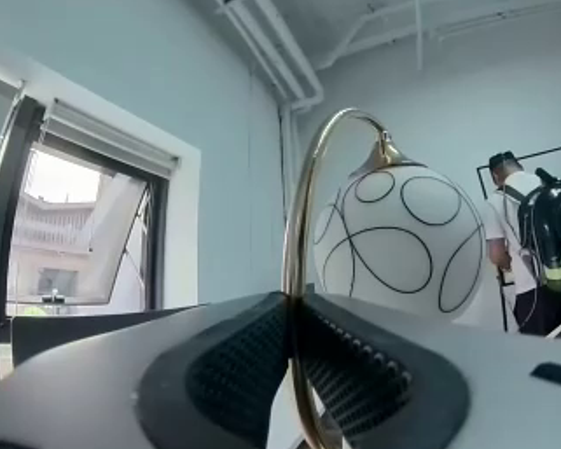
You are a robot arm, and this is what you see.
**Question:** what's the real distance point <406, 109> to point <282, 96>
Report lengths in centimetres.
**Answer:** 120.6cm

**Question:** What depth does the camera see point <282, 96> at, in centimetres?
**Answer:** 230.7cm

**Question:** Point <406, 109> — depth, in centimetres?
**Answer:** 216.9cm

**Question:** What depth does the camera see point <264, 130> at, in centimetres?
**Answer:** 207.3cm

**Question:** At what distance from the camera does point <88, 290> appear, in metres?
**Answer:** 1.284m

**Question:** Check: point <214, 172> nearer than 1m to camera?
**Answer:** no

